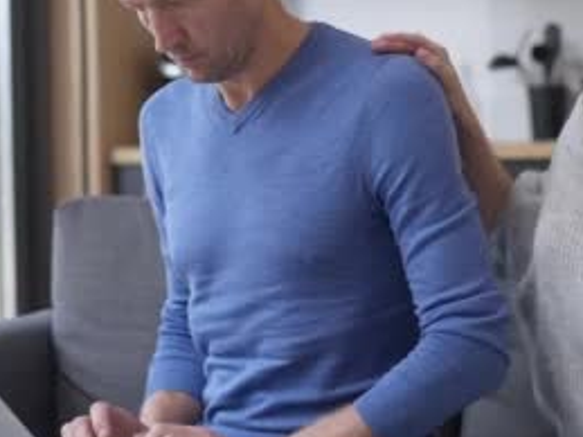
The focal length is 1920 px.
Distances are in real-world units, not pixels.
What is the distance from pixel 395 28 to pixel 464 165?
3337mm

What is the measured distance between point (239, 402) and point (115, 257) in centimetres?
66

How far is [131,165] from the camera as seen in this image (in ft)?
16.8

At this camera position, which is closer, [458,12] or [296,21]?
[296,21]

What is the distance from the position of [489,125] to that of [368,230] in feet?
11.2

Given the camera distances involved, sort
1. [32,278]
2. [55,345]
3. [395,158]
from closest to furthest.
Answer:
[395,158]
[55,345]
[32,278]

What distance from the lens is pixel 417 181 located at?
208 cm

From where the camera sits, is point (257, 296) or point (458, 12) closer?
point (257, 296)

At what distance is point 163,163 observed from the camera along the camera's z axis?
2.36 m

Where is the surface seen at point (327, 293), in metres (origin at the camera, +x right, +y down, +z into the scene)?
(0.04, 0.08, 2.15)

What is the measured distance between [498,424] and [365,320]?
466mm

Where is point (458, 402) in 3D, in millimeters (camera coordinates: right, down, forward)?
(178, 197, 2047)

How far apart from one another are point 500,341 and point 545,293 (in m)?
0.12

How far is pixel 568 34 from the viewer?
5.44 m

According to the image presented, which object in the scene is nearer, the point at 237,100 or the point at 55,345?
the point at 237,100

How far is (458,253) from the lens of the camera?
2.06m

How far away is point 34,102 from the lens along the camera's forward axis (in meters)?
4.98

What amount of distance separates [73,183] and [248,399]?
289 centimetres

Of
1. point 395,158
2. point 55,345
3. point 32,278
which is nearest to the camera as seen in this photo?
point 395,158

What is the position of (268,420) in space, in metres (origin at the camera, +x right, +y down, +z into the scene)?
(-0.03, 0.23, 2.18)

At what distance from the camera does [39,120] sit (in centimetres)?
499

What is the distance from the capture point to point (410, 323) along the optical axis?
2.18 meters

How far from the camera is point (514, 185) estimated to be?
234cm
